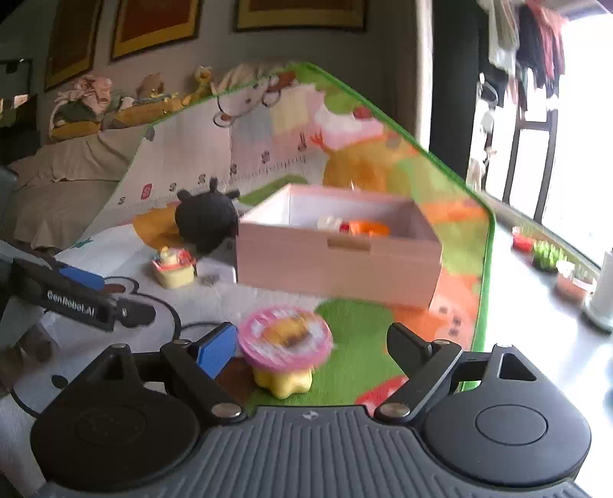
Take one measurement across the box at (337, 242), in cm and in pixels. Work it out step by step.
True span ≈ 18.9 cm
Endpoints: (238, 231), (441, 255)
Span in pixels = √((441 - 238)² + (255 - 231)²) = 204 px
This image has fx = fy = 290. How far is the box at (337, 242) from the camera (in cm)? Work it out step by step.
Distance from the camera = focal length · true span / span in pixels = 290 · 18.9 / 204 = 26.9 cm
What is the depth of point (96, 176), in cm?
124.8
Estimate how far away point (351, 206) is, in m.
0.43
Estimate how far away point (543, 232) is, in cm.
184.7
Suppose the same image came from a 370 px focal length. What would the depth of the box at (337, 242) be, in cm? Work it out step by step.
Distance from the camera = focal length · true span / span in pixels = 370 · 18.9 / 204 = 34.3 cm
